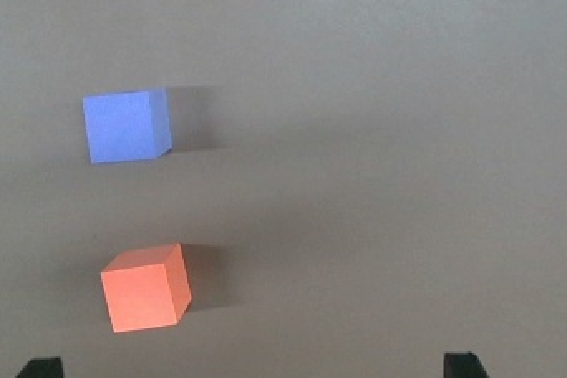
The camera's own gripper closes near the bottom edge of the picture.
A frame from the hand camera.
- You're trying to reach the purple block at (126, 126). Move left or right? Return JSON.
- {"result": "left"}
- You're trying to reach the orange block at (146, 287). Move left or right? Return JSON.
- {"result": "left"}
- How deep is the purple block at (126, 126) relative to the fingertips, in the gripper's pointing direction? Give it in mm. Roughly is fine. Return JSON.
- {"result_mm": 407}
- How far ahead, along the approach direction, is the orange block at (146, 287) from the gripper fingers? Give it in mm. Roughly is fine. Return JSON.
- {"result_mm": 411}
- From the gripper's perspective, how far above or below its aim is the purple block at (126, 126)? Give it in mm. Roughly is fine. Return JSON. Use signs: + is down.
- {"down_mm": -18}
